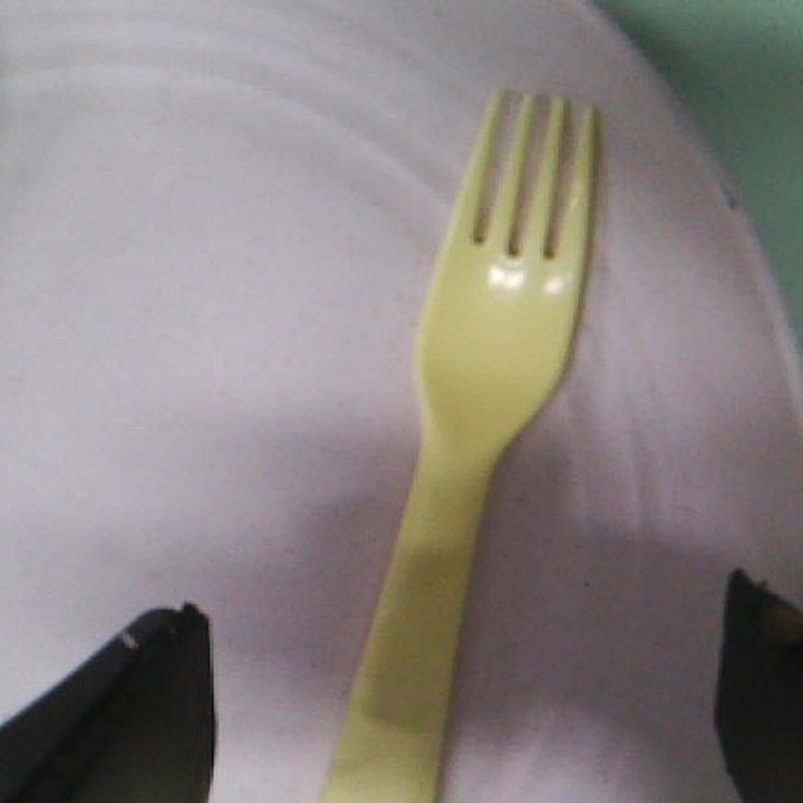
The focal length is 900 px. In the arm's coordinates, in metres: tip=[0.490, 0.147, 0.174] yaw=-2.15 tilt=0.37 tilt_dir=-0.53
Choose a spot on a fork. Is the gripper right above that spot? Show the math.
Fork: at (512, 262)
Where the gripper would land: (468, 614)
Offset right in the picture ≈ 0.009 m
Offset up in the picture ≈ 0.058 m
Picture right, in the arm's axes = (cos(yaw), sin(yaw)) = (cos(-2.15), sin(-2.15)) = (-0.547, -0.837)
Picture up, in the arm's axes = (-sin(yaw), cos(yaw)) = (0.837, -0.547)
Move = offset right * picture right + offset up * picture up = 0.009 * (-0.547, -0.837) + 0.058 * (0.837, -0.547) = (0.044, -0.039) m
Target = tip + move = (0.490, 0.147) + (0.044, -0.039) = (0.534, 0.108) m
Length of the move = sqrt(0.044^2 + (-0.039)^2) = 0.059 m
Lined up (within 0.02 m)? 0.059 >= 0.02, so no
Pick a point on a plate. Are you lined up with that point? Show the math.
Plate: at (144, 404)
Where the gripper would land: (468, 614)
Offset right in the picture ≈ -0.056 m
Offset up in the picture ≈ 0.036 m
Picture right, in the arm's axes = (cos(yaw), sin(yaw)) = (cos(-2.15), sin(-2.15)) = (-0.547, -0.837)
Picture up, in the arm's axes = (-sin(yaw), cos(yaw)) = (0.837, -0.547)
Move = offset right * picture right + offset up * picture up = -0.056 * (-0.547, -0.837) + 0.036 * (0.837, -0.547) = (0.061, 0.027) m
Target = tip + move = (0.490, 0.147) + (0.061, 0.027) = (0.551, 0.174) m
Length of the move = sqrt(0.061^2 + 0.027^2) = 0.067 m
Lined up (within 0.02 m)? 0.067 >= 0.02, so no
